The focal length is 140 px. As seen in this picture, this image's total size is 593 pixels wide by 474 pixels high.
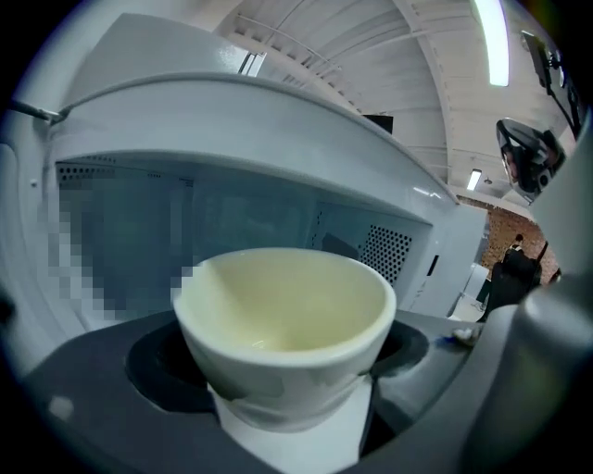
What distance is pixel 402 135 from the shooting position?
2.183 meters

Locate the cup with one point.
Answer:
[283, 319]
